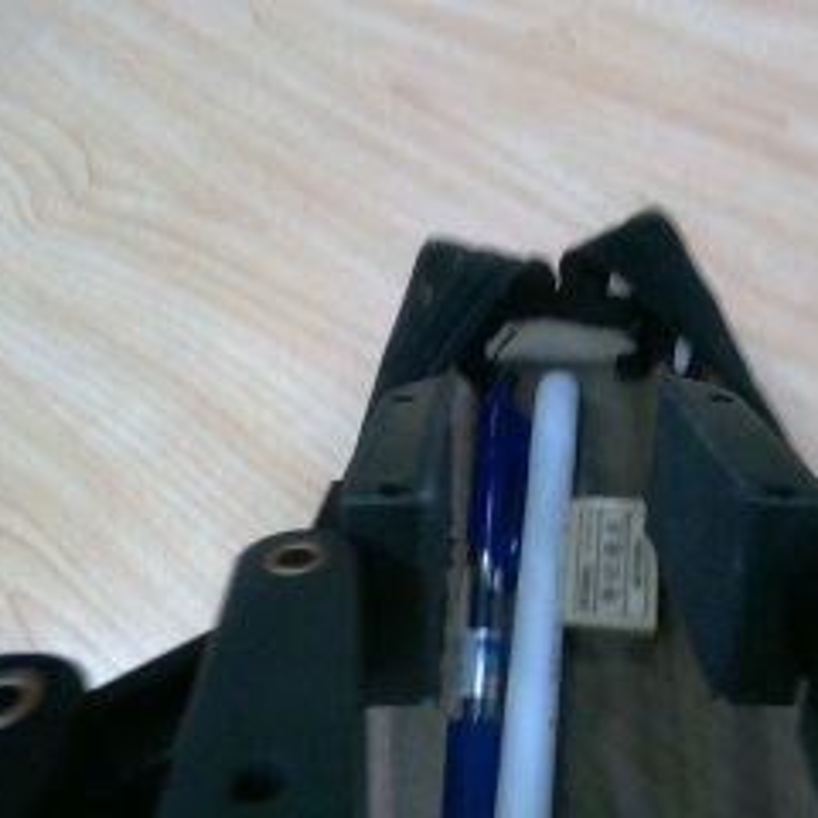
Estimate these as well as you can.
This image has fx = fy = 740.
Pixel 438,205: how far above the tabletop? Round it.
0 centimetres
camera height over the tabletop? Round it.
20 centimetres
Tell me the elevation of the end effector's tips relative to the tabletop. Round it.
9 centimetres
